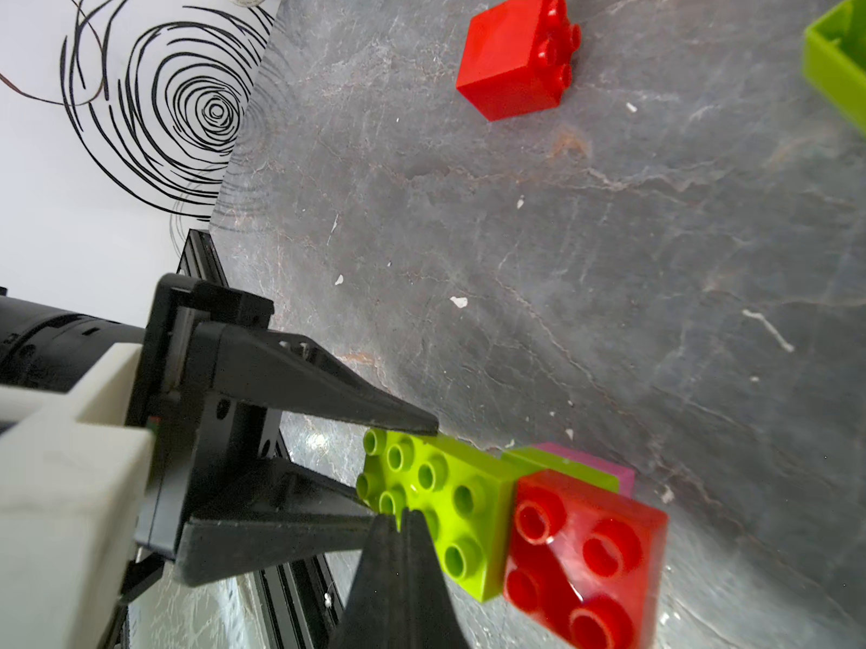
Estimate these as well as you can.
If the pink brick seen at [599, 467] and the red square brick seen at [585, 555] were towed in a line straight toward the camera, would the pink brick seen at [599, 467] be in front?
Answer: no
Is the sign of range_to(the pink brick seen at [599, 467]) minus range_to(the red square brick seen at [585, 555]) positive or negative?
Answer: positive
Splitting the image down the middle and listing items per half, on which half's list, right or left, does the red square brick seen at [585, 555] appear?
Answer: right
